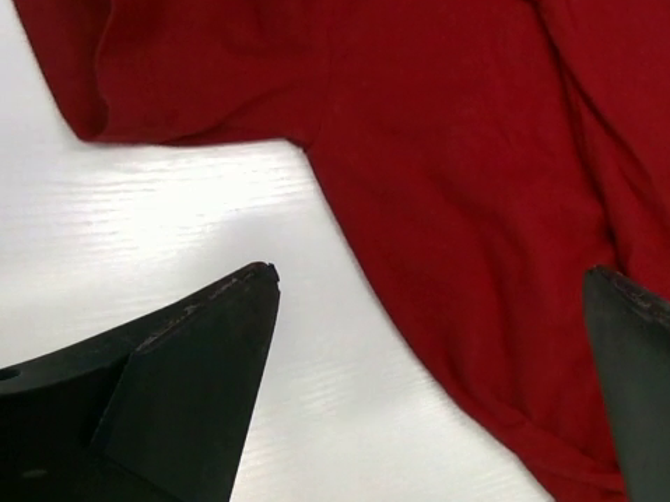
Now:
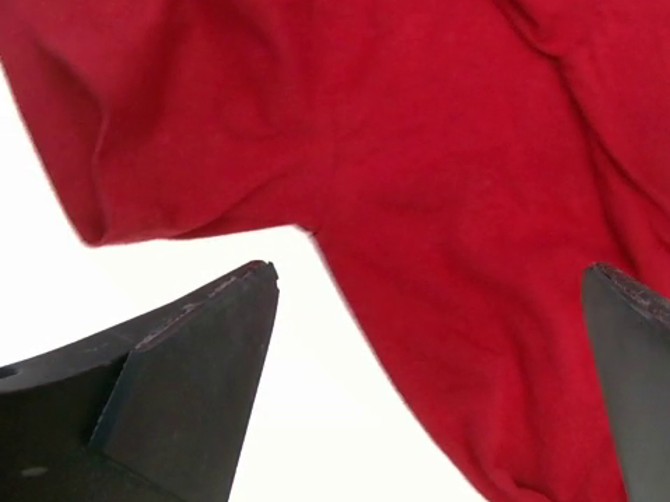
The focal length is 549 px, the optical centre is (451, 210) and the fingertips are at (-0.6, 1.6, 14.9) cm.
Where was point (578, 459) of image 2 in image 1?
[550, 380]
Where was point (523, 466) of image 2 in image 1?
[500, 383]
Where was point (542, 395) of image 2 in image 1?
[518, 317]
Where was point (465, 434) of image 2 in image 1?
[446, 348]
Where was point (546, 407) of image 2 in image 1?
[522, 329]
